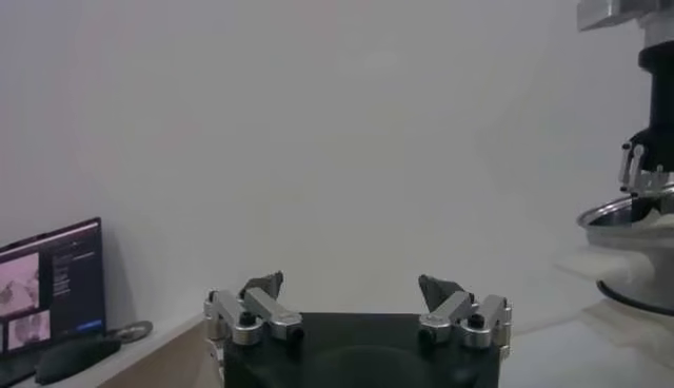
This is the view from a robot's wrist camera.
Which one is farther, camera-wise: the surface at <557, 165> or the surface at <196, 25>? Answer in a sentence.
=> Looking at the surface at <557, 165> and the surface at <196, 25>, the one further back is the surface at <196, 25>.
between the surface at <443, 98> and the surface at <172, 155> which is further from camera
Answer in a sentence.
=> Checking the surface at <443, 98> against the surface at <172, 155>, the farther from the camera turns out to be the surface at <172, 155>.
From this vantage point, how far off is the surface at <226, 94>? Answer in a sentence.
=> The surface at <226, 94> appears at a camera distance of 76.2 centimeters.
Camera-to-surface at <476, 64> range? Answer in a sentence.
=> The scene depth at the surface at <476, 64> is 67.4 centimeters.
